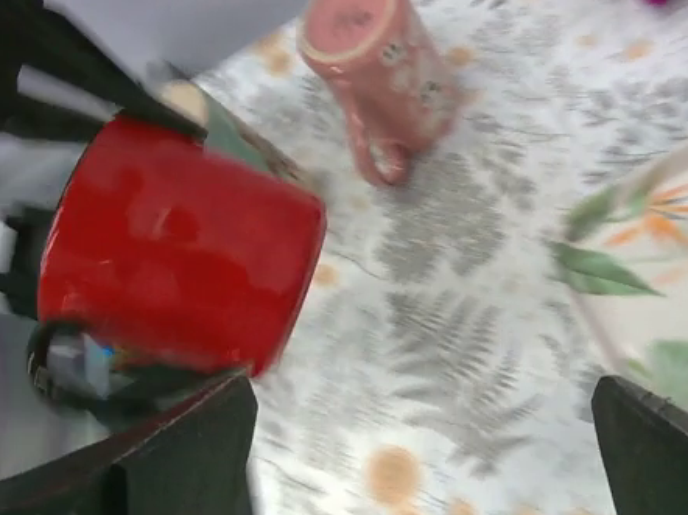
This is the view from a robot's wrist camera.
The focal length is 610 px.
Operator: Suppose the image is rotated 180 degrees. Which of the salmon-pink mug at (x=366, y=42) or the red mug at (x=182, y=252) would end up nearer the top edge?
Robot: the red mug
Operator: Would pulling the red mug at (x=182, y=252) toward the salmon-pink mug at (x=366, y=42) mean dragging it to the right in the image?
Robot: yes
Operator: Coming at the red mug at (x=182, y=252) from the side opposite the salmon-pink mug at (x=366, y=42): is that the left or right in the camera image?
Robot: left
